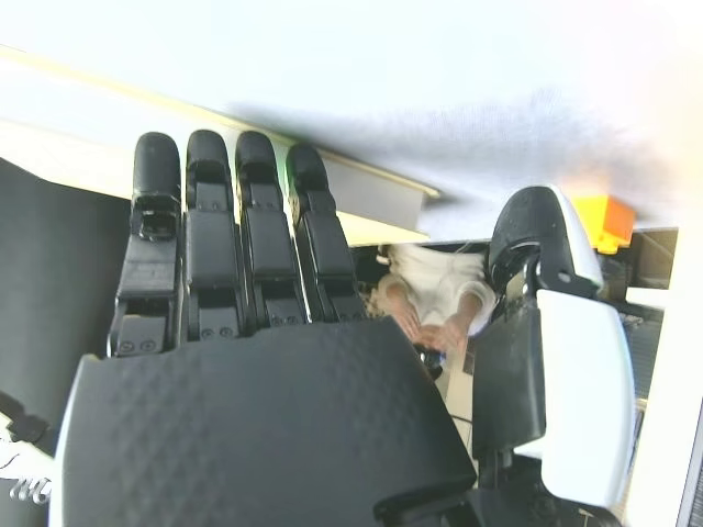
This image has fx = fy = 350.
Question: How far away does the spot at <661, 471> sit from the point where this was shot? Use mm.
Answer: Roughly 369 mm from the viewpoint.

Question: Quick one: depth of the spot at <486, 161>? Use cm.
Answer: Close to 14.7 cm.

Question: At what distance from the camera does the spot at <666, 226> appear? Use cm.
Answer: Roughly 18.1 cm.

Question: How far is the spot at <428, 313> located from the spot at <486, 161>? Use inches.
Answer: Close to 50.3 in.

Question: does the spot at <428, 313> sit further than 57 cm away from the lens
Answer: Yep.

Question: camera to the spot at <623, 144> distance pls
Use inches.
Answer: Depth: 4.3 in.

